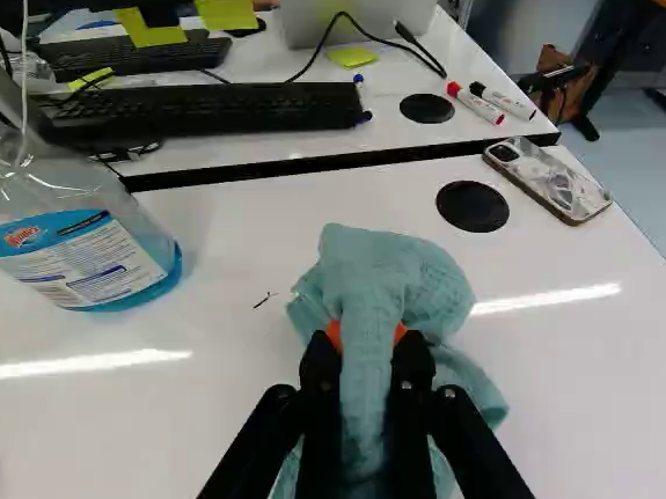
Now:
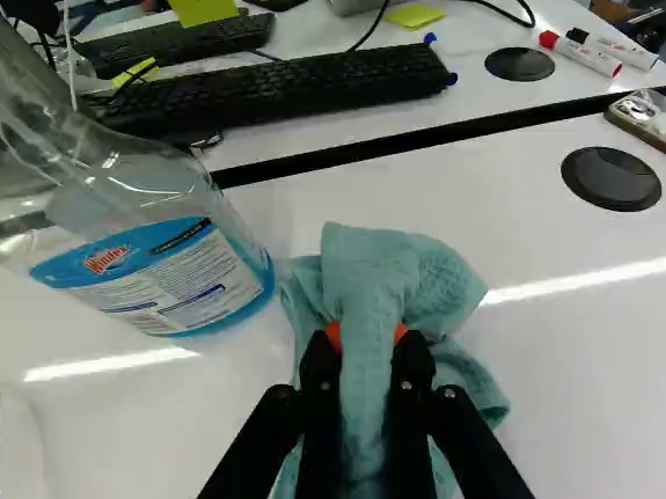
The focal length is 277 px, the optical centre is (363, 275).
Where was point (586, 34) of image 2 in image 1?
[484, 87]
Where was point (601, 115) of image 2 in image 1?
[480, 155]
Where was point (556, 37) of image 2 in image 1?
[459, 88]
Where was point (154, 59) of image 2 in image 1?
[111, 69]
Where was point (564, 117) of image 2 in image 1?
[454, 155]
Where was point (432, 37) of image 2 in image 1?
[360, 78]
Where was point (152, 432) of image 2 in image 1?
[54, 387]
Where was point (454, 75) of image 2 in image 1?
[369, 113]
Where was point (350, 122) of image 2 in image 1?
[276, 142]
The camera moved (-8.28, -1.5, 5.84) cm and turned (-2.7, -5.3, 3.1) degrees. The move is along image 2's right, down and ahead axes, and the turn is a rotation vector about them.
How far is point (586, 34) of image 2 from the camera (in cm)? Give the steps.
Same point in image 1: (484, 87)
Lens distortion: too large to triangulate
Depth by eye ≈ 37.0 cm
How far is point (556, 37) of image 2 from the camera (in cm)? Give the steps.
Same point in image 1: (459, 88)
Lens distortion: too large to triangulate
Depth by eye ≈ 37.4 cm
